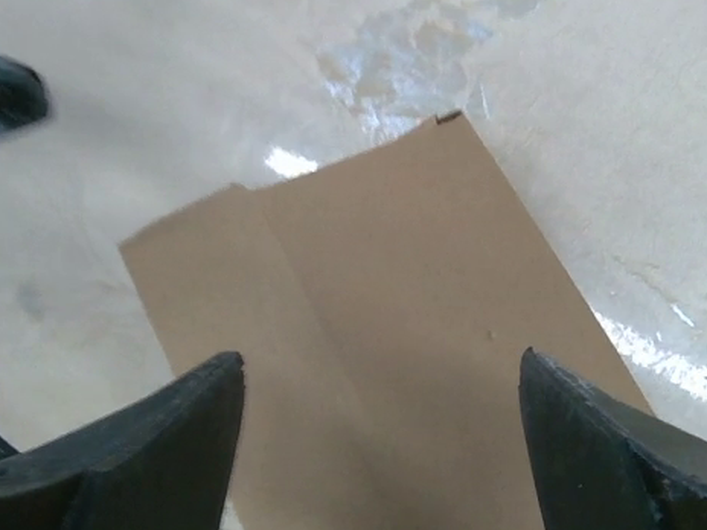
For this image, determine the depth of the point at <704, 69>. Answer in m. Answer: 0.27 m
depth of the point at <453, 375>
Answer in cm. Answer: 21 cm
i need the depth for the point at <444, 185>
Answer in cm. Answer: 23 cm
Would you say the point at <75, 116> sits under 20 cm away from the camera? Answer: no
